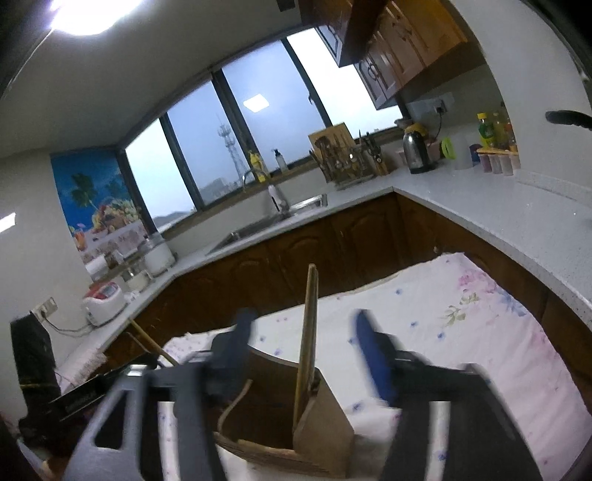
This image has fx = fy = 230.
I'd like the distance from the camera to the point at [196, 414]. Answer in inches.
1.9
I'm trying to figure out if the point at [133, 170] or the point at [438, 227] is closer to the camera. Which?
point at [438, 227]
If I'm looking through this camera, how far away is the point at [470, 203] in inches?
18.9
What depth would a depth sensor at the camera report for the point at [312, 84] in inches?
57.3
